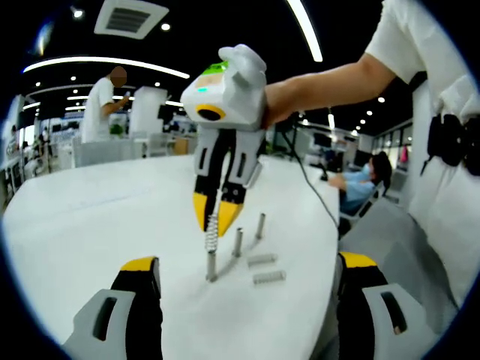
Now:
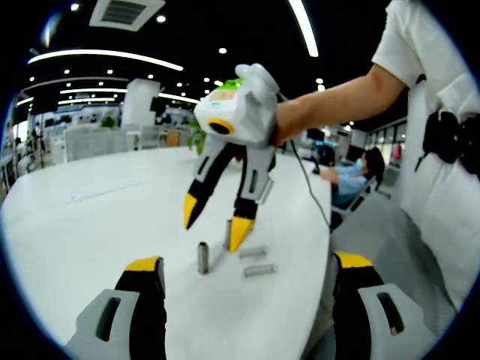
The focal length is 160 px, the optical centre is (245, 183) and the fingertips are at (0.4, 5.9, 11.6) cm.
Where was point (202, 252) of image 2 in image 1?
[211, 259]
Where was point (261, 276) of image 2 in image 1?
[270, 283]
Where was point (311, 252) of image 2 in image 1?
[320, 258]
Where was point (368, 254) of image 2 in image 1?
[373, 256]
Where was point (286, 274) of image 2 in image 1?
[294, 280]
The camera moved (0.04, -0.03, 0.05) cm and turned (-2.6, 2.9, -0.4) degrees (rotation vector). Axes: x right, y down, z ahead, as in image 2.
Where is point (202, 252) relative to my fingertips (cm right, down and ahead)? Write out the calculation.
In image 1: (211, 259)
Lens distortion: small
Corrected for the turn = (211, 259) rotated by (2.6, -2.9, 0.4) degrees = (203, 251)
Parallax in x = 203 - 202 = 1 px, too small to triangulate
Depth ≈ 18.9 cm
Right of the camera ≈ -5.6 cm
Down from the camera ≈ 9.0 cm
From the fingertips = (right, down, depth) - fingertips = (-5.6, 9.0, 18.9) - (0.4, 5.9, 11.6) = (-6.0, 3.1, 7.3) cm
Is that point where the fingertips would close? no
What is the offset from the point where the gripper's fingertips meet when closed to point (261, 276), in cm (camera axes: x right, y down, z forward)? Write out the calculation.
In image 1: (270, 283)
Lens distortion: too large to triangulate
Depth ≈ 21.9 cm
Right of the camera ≈ 2.5 cm
Down from the camera ≈ 14.6 cm
From the fingertips = (right, down, depth) - fingertips = (2.5, 14.6, 21.9) - (0.4, 5.9, 11.6) = (2.1, 8.7, 10.3) cm
Is that point where the fingertips would close? no
